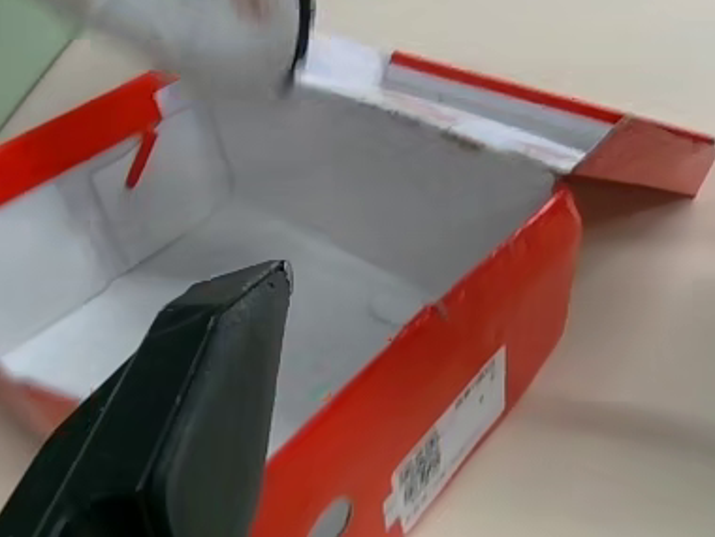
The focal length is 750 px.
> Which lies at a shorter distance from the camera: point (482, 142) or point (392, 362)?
point (392, 362)
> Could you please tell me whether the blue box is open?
It's open, but it's red.
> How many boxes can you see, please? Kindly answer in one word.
One
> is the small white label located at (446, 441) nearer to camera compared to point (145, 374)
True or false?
false
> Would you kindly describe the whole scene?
An open red cardboard box with a pale interior sits on a light beige surface, with a white barcode label on its outer side. A dark, pointed gripper finger reaches in from the lower left, and a blurry pale object with a black edge is at the top. A patch of pale green shows in the upper left corner.
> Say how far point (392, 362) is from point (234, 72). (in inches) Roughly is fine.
4 inches
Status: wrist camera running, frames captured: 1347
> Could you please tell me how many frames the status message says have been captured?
The status message says 1347 frames have been captured.
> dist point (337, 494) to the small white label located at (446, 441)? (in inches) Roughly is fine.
2 inches
